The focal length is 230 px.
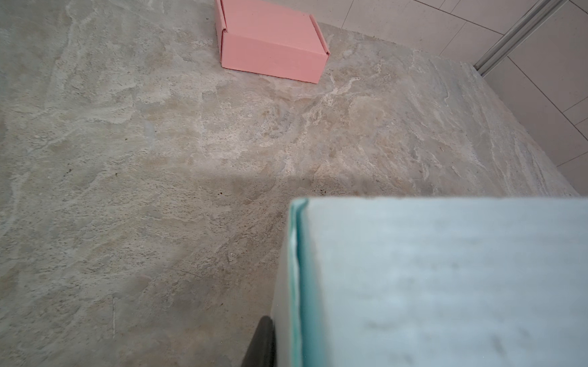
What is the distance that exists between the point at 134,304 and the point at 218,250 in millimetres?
68

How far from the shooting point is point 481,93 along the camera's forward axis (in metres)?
0.600

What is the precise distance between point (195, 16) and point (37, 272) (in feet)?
1.194

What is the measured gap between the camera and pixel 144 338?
14.1 cm

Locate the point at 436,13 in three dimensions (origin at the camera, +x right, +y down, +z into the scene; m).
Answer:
(0.327, -0.367, 0.572)

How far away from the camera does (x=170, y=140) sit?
22.6 centimetres

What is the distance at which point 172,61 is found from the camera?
285 mm

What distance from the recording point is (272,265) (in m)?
0.198

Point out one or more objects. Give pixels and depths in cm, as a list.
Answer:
- folded pink box [271, 43]: 30.6 cm

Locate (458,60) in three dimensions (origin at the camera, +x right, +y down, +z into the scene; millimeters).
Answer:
(442, -308, 665)

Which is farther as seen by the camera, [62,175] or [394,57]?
[394,57]

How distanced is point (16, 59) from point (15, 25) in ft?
0.173

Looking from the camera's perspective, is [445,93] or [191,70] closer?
[191,70]

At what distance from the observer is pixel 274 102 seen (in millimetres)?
313

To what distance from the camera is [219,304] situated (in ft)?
0.550

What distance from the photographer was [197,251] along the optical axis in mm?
182

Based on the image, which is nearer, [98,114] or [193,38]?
[98,114]
